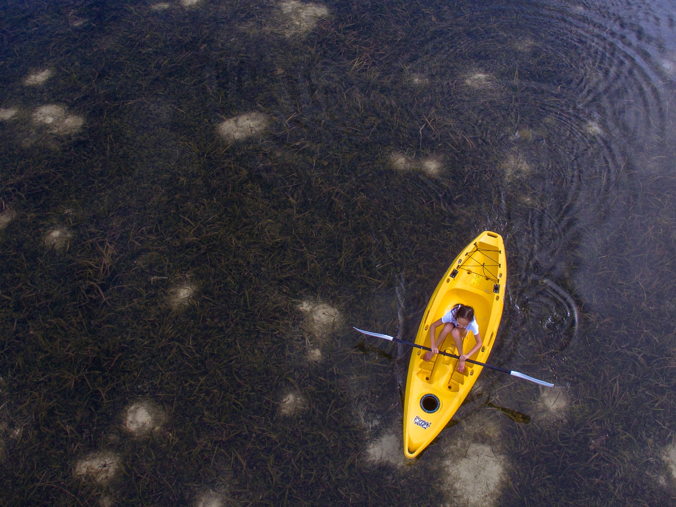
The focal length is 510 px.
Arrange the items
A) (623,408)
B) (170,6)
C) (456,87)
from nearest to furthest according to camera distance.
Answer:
(623,408)
(456,87)
(170,6)

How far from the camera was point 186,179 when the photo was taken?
7.62m

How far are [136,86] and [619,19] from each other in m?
8.92

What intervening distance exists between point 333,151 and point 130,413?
4.47 metres

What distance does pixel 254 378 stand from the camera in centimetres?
596

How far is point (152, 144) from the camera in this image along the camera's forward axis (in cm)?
805

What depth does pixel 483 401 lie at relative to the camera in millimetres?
5740

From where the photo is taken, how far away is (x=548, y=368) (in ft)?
19.2

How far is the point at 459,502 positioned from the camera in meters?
5.21

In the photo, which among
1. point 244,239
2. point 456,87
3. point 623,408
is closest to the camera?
point 623,408

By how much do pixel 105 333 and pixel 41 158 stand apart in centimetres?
333

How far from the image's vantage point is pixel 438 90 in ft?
27.7

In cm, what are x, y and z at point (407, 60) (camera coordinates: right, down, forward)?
(123, -339, 886)

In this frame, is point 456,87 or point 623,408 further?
point 456,87

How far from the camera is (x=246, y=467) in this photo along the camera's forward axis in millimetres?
5452

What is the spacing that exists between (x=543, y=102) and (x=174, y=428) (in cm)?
728

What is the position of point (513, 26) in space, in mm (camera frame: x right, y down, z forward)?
(3293, -4254, 9346)

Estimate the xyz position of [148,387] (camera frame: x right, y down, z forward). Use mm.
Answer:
(-2164, 1529, 5965)

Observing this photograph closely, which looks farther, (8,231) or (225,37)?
(225,37)

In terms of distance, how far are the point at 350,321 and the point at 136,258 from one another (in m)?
2.99

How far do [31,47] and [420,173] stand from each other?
7459mm

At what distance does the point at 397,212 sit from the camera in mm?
7102

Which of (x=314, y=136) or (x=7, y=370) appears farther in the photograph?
(x=314, y=136)
